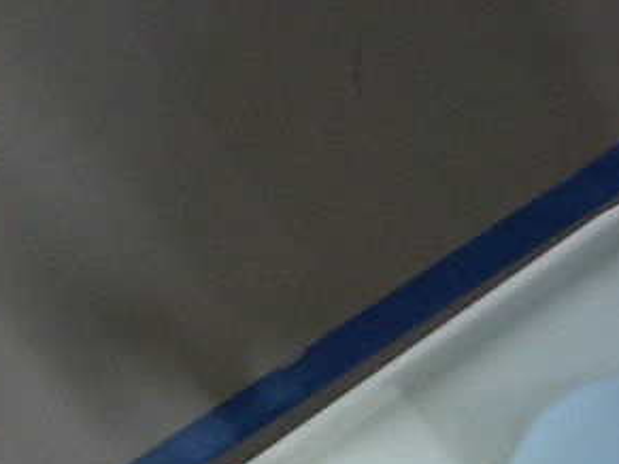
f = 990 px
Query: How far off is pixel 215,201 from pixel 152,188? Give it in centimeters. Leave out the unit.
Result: 1.4
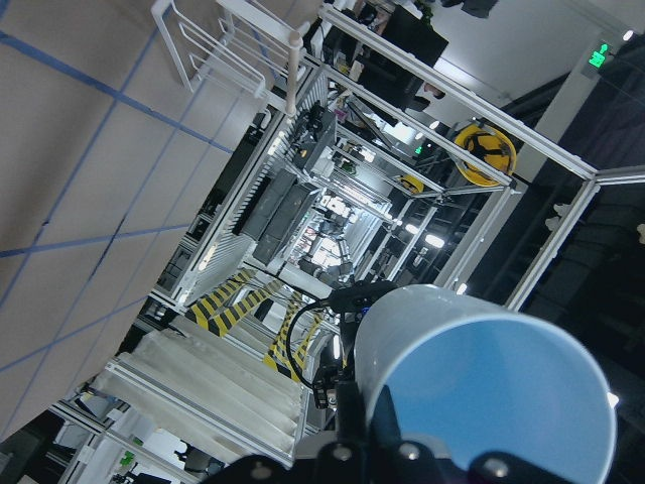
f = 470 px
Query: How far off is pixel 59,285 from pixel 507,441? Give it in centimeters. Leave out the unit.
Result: 79.1
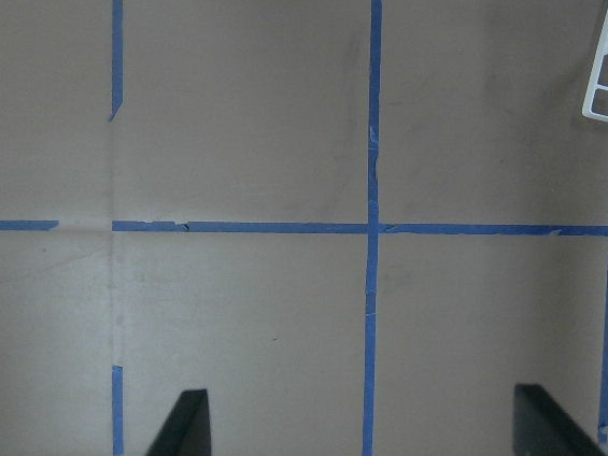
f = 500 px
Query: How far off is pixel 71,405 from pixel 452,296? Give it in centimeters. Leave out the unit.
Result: 39.0
